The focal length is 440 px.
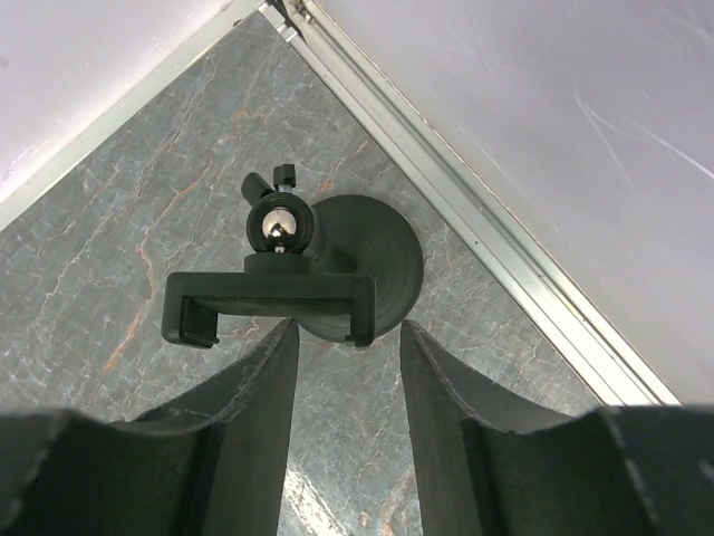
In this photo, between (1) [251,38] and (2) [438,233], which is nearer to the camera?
(2) [438,233]

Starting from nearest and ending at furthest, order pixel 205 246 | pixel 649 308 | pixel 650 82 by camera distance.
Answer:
pixel 650 82 → pixel 649 308 → pixel 205 246

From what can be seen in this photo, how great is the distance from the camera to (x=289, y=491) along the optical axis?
0.33 metres

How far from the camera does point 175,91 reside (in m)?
0.38

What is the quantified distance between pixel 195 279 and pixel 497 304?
0.23 m

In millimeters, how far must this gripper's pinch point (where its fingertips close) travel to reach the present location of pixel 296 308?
20

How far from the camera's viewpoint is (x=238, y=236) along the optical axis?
0.36 metres

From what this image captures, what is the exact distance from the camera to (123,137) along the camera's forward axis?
1.259 feet

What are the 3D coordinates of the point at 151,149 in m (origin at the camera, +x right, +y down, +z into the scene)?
(-0.178, -0.104, 0.378)

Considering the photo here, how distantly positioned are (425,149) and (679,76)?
0.699ft

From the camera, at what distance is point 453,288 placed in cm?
32.6

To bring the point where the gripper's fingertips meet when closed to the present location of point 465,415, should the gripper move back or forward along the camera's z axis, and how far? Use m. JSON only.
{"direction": "back", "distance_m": 0.078}

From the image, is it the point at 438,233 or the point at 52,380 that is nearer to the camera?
the point at 438,233

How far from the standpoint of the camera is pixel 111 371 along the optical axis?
35.9 cm

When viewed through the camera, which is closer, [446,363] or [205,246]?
[446,363]

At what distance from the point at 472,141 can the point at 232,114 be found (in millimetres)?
204

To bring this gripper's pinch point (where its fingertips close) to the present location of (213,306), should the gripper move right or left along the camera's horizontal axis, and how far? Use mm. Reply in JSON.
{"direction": "left", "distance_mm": 49}

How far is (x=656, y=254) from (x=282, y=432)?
192 mm

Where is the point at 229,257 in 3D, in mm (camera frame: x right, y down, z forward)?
(-103, -9, 355)

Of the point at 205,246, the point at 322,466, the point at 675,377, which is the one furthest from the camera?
the point at 205,246

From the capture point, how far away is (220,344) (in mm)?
348

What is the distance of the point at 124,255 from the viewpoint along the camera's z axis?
370 mm

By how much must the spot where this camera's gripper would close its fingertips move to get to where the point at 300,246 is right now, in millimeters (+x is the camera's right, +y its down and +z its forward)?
(-18, -29, 11)

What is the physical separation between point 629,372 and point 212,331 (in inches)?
11.26

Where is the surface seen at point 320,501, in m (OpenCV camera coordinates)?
(-0.026, 0.173, 0.322)

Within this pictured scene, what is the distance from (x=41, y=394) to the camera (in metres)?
0.37

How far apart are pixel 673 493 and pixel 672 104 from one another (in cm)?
15.3
